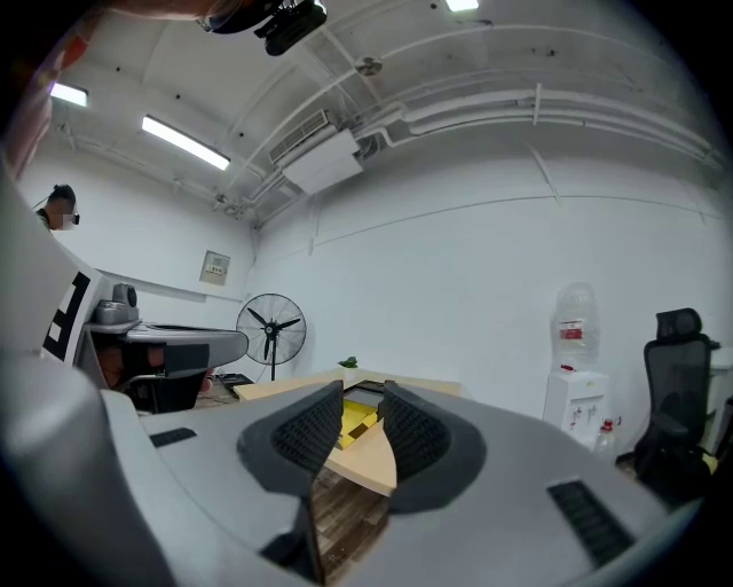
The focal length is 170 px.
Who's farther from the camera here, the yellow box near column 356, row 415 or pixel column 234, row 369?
Pixel column 234, row 369.
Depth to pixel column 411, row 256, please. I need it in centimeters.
139.4 centimeters.
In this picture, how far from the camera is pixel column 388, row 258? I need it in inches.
59.0 inches.
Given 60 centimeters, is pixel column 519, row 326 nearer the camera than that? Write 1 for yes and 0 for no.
0
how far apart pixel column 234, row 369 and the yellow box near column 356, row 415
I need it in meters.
3.035 meters.
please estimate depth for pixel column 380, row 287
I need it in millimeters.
1483 millimeters.
